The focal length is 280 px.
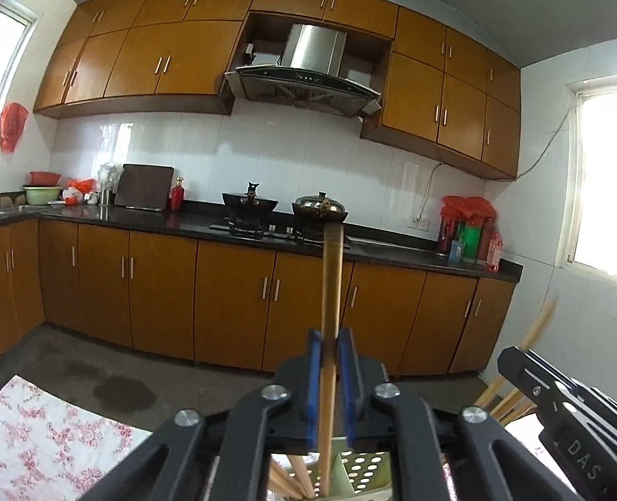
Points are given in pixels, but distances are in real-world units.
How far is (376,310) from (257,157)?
121.1 cm

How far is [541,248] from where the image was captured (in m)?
1.353

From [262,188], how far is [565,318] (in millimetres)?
2061

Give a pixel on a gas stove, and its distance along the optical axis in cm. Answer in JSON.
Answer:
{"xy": [265, 230], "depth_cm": 146.0}

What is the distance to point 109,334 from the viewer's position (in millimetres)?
1292

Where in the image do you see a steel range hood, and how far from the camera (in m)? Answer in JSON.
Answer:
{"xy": [304, 70], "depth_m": 1.262}

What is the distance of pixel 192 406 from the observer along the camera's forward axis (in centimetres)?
110.6

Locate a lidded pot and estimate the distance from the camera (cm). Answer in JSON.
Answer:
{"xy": [319, 206], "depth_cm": 149.6}

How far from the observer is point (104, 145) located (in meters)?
1.642

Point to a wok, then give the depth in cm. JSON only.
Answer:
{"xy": [250, 203], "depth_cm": 140.4}

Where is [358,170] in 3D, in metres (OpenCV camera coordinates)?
(0.337, -0.552, 1.878)

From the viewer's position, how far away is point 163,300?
1295 mm

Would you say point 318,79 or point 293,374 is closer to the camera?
point 293,374

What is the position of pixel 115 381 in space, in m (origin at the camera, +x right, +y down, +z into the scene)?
(-1.005, 0.645, 1.088)

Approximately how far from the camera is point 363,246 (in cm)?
166.3

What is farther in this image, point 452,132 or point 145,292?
point 452,132

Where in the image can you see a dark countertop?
(182, 220)

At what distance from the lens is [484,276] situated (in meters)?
1.478

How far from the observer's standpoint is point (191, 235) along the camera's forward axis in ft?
4.148

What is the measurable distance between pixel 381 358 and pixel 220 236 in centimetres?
109.3

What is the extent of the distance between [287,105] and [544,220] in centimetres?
186.2

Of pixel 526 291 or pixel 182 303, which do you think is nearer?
pixel 182 303
